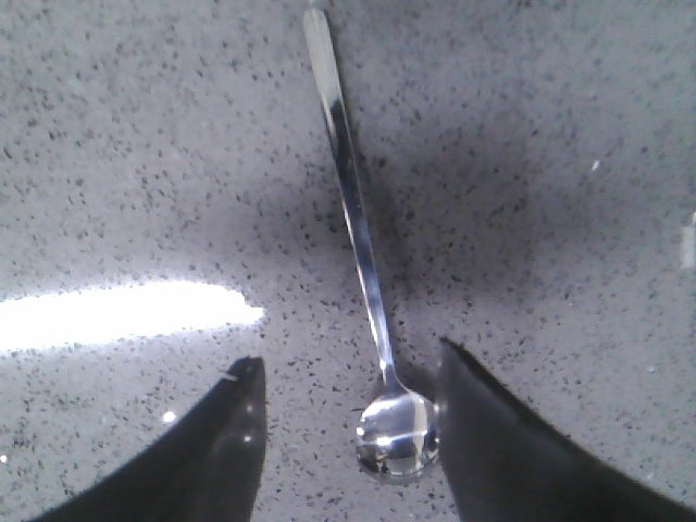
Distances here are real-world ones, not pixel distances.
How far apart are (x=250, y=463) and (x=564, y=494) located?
0.160 ft

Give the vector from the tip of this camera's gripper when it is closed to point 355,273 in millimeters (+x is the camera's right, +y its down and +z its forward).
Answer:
(1, -22, 86)

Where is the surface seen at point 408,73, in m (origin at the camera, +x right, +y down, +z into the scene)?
(0.023, -0.063, 0.194)

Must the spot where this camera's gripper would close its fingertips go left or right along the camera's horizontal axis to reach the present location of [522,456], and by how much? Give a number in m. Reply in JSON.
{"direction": "right", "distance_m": 0.022}

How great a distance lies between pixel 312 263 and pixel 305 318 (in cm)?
2.1

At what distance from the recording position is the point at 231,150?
192mm

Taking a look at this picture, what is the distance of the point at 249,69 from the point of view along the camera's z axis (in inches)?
7.41

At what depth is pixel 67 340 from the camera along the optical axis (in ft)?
0.643

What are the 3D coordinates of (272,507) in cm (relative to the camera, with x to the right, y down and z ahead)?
(-2.9, 10.2, 21.4)

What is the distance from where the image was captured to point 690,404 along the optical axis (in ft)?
0.736

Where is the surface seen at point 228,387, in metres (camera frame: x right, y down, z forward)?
(-0.021, 0.025, 0.098)

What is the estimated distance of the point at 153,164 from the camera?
190 millimetres

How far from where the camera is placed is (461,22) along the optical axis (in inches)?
7.59

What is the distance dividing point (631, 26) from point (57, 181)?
0.214 m

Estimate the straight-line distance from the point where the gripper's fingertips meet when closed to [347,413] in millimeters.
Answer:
100

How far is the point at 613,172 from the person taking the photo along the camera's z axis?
0.677ft

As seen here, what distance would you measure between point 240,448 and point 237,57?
14.2 centimetres

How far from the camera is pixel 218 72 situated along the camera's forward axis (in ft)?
0.614

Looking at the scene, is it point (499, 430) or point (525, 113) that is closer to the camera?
point (499, 430)

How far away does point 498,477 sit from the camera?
2.77 inches

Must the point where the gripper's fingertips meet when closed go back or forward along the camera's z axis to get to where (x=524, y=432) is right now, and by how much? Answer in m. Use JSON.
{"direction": "back", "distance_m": 0.035}

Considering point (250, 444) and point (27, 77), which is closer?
point (250, 444)

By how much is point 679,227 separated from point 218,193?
0.585 feet

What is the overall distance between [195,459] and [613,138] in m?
0.191

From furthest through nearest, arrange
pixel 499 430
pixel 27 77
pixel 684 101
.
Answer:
1. pixel 684 101
2. pixel 27 77
3. pixel 499 430

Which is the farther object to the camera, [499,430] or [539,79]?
[539,79]

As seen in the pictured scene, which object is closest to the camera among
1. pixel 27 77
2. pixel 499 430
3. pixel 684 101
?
pixel 499 430
